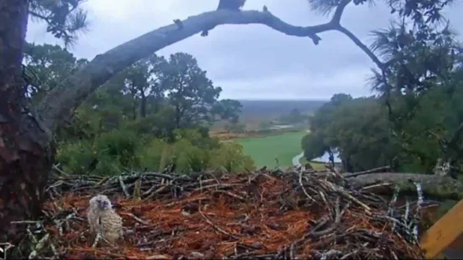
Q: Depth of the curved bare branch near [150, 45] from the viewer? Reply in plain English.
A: I'd estimate 11.6 ft.
